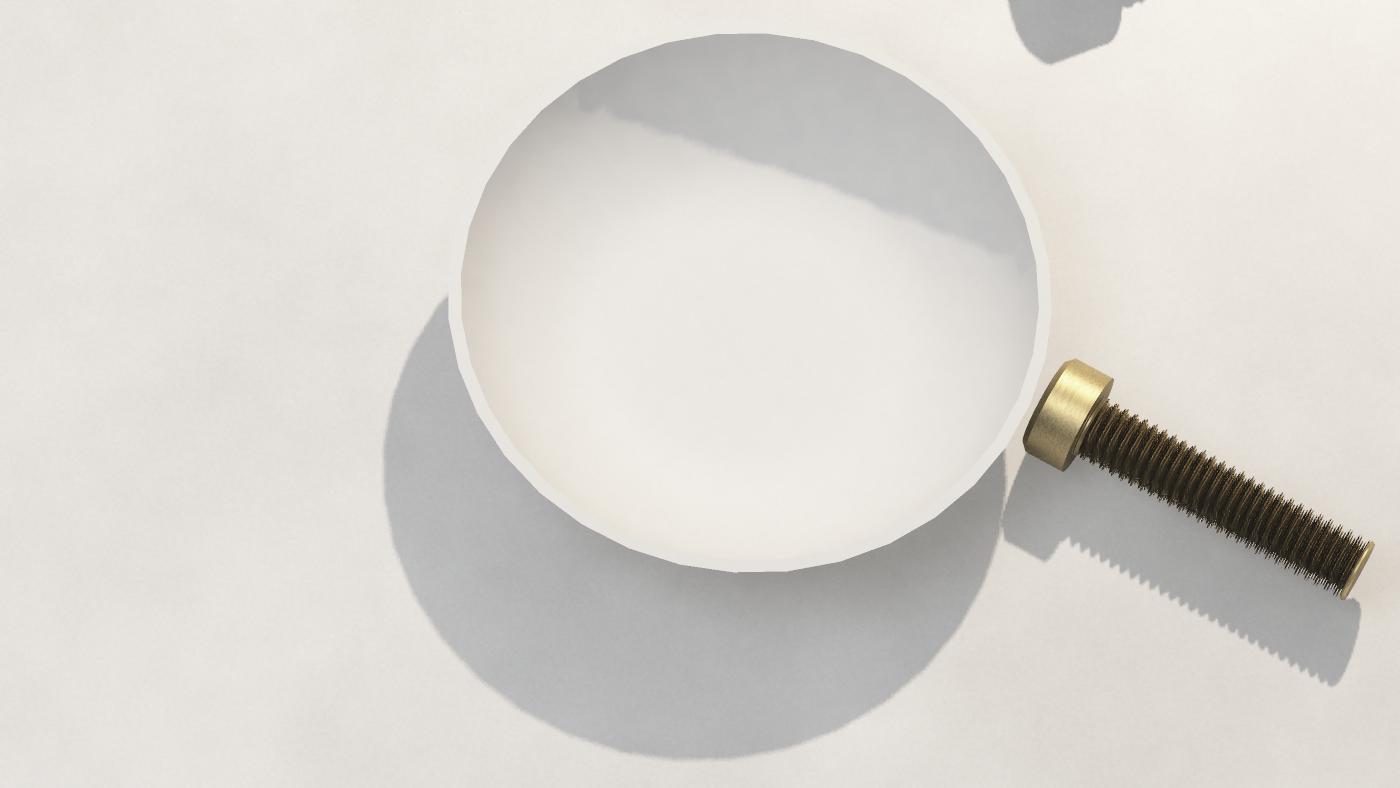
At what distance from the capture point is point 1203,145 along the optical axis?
1210 mm

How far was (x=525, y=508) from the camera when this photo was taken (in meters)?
1.168

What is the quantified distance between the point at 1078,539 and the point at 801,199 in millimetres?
107

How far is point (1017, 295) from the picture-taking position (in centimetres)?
116.7

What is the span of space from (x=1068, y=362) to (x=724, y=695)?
0.111 meters

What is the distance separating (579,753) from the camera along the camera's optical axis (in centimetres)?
114.5

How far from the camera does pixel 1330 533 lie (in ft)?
3.798

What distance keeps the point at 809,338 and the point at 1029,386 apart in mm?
61

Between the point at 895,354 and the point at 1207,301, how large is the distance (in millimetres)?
77

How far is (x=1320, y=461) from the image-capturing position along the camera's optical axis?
117.8 centimetres

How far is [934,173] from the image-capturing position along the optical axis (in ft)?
3.891

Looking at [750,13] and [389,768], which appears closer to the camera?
[389,768]

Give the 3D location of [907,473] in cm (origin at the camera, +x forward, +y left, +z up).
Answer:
(116.1, -4.8, -1.8)

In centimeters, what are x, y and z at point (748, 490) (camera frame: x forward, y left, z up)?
(116.6, -1.1, -2.2)

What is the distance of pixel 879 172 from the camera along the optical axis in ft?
3.912

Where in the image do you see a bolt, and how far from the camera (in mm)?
(1185, 477), 1156 mm
